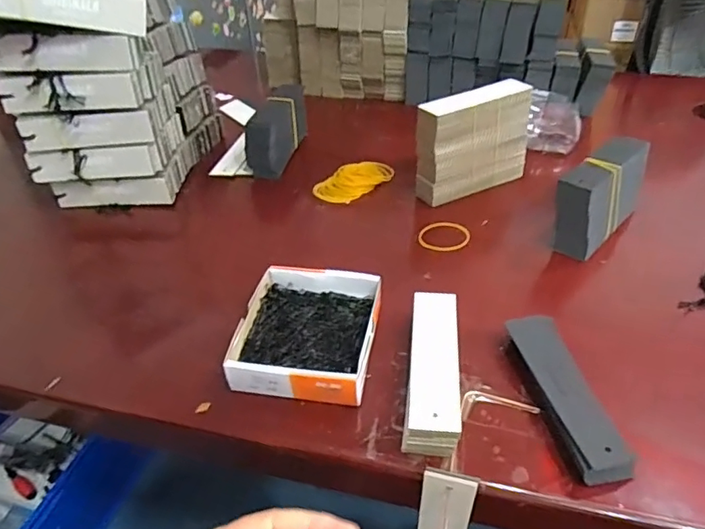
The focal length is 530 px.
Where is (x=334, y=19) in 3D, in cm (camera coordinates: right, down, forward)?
(-2.5, -34.8, 74.7)

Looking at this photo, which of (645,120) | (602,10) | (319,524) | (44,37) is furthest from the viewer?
(602,10)

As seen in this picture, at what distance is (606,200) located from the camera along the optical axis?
472 millimetres

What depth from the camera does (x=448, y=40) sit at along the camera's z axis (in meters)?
0.725

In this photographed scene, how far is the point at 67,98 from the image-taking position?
0.506 meters

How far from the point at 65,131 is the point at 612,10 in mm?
2435

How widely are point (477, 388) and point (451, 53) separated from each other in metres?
0.524

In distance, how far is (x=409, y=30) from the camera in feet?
2.400

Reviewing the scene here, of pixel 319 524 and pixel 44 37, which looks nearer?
pixel 319 524

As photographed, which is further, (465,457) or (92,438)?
(92,438)

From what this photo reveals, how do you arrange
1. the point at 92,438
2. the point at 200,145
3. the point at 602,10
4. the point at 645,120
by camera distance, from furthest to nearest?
the point at 602,10, the point at 645,120, the point at 92,438, the point at 200,145

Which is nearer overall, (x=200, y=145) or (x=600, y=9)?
(x=200, y=145)

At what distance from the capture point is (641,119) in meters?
1.098

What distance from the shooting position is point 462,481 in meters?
0.323

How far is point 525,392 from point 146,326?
48.6 centimetres

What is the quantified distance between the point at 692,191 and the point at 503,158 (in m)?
0.817

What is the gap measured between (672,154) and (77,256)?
3.822 feet

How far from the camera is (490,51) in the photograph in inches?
28.35

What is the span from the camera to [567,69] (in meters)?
0.700

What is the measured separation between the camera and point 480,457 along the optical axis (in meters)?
0.341

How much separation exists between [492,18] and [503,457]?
0.579 meters

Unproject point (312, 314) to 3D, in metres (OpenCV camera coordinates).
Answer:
(-0.033, 0.041, 0.431)

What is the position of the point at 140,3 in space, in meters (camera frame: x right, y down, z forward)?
(-0.193, -0.238, 0.480)
